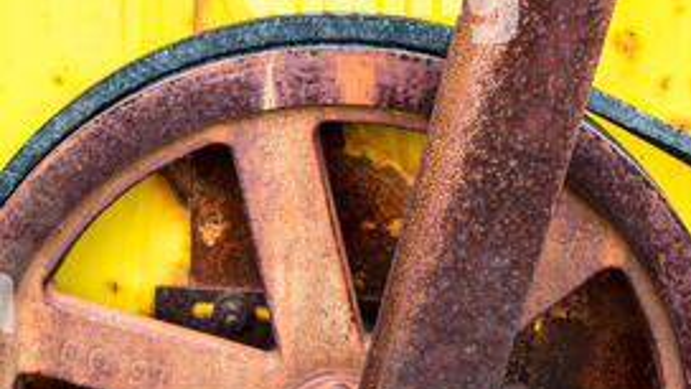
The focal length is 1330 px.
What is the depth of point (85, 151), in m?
0.879
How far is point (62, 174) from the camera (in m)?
0.877
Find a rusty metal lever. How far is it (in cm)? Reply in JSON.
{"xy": [499, 148], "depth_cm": 80.7}
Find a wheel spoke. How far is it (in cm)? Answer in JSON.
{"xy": [298, 240], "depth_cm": 89.8}
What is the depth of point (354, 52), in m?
0.884
